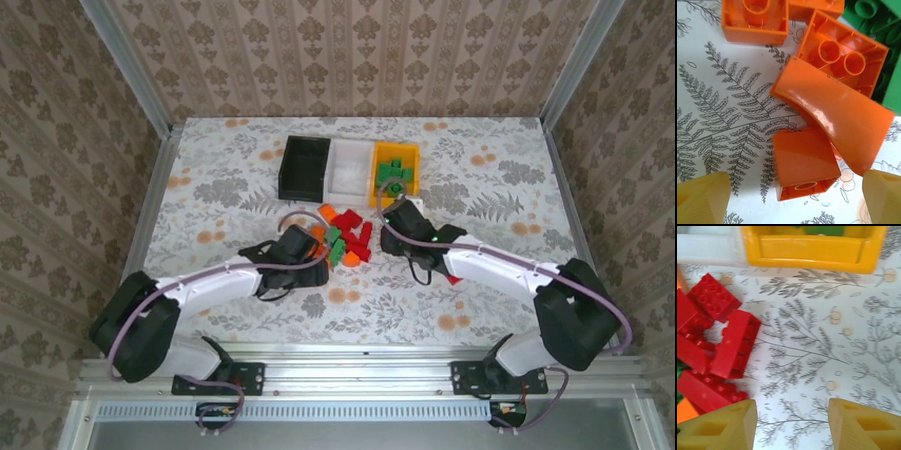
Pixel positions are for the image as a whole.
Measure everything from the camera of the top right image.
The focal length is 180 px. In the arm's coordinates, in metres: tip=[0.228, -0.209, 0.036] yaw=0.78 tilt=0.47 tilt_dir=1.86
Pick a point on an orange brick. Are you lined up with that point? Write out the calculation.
Orange brick: at (803, 163)
Going straight down, the gripper lands at: (796, 178)
Gap right in the picture ≈ 0.003 m
Gap up in the picture ≈ 0.008 m
Picture right, in the arm's axes = (cos(yaw), sin(yaw)) = (cos(0.78), sin(0.78)) = (0.711, 0.703)
Picture up, in the arm's axes = (-sin(yaw), cos(yaw)) = (-0.703, 0.711)
Move = gap right * picture right + gap up * picture up = 0.003 * (0.711, 0.703) + 0.008 * (-0.703, 0.711) = (-0.003, 0.008) m
New position = tip + move = (0.228, -0.209) + (-0.003, 0.008) = (0.225, -0.201) m
Distance to move = sqrt((-0.003)^2 + 0.008^2) = 0.009 m
Lined up (within 0.02 m)? 0.009 < 0.02, so yes
